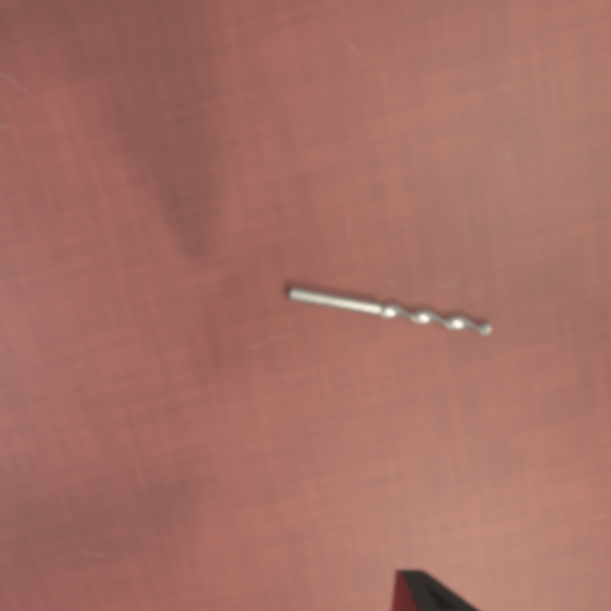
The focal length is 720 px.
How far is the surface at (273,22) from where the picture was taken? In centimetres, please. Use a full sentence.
The depth at the surface at (273,22) is 20.6cm.

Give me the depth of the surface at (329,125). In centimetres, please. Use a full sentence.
Along the camera's viewing axis, the surface at (329,125) is 21.2cm out.

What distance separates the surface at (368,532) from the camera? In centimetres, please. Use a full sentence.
The surface at (368,532) lies at roughly 23.9cm from the camera.

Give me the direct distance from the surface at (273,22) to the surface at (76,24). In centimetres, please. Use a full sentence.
The actual distance between the surface at (273,22) and the surface at (76,24) is close to 5.4cm.

